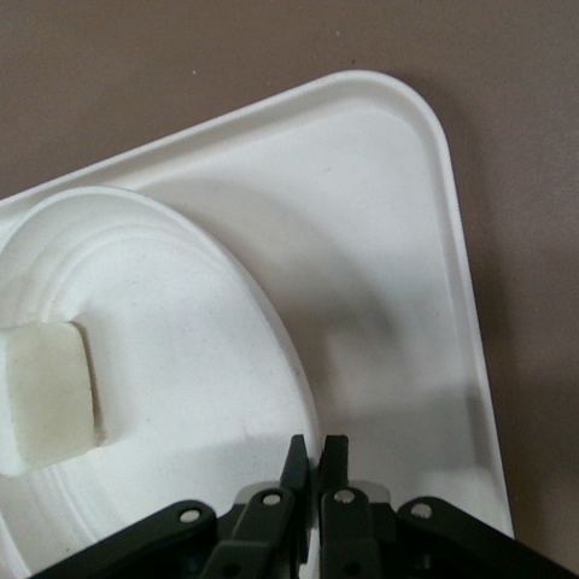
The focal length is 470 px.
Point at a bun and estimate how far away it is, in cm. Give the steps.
Position in the image: (34, 399)
Edges: (18, 326), (46, 467)
Size in pixels = sqrt((46 - 18)^2 + (467 - 326)^2) = 144 px
Physical size ≈ 5.9 cm
Distance = focal length * physical size / size in pixels = 470 * 5.9 / 144 = 19.3 cm
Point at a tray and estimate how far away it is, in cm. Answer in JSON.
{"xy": [384, 230], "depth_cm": 16.6}
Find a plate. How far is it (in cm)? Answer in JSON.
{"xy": [180, 350], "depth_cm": 18.7}
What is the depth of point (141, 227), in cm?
17.8
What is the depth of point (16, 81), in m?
0.232
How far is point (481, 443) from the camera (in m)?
0.157
